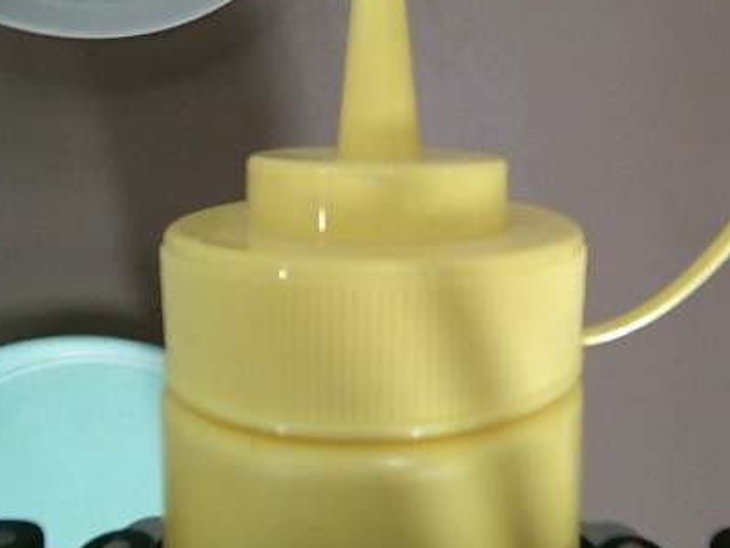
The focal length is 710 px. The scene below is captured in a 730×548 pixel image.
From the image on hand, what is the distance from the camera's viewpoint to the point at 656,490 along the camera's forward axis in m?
0.416

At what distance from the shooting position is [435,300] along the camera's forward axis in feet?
0.259

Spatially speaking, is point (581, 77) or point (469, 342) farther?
point (581, 77)

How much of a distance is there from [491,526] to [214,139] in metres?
0.264

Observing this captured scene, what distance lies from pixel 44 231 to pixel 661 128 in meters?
0.299

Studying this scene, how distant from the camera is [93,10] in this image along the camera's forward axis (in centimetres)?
28.9

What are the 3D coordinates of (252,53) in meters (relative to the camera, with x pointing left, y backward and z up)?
(0.049, -0.313, 0.098)

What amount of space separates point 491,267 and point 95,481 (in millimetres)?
320

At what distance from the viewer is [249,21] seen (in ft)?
1.011

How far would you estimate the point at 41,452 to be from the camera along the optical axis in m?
0.348

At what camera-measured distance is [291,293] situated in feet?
0.256

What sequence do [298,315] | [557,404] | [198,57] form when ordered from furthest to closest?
[198,57] → [557,404] → [298,315]

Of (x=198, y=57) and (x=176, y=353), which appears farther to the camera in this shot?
(x=198, y=57)

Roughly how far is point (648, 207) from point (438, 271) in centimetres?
31.7

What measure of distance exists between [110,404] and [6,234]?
89mm

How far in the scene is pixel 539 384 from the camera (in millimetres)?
99

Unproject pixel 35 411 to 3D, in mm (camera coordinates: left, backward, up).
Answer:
(147, -341, -61)

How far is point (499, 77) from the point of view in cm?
32.9

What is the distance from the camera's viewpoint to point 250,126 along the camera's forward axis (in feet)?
1.058

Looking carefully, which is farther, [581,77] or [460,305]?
[581,77]

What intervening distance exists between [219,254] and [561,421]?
0.057 metres

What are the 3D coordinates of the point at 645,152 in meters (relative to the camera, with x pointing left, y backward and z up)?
(-0.145, -0.350, 0.063)

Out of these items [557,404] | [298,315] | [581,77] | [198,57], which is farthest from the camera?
[581,77]
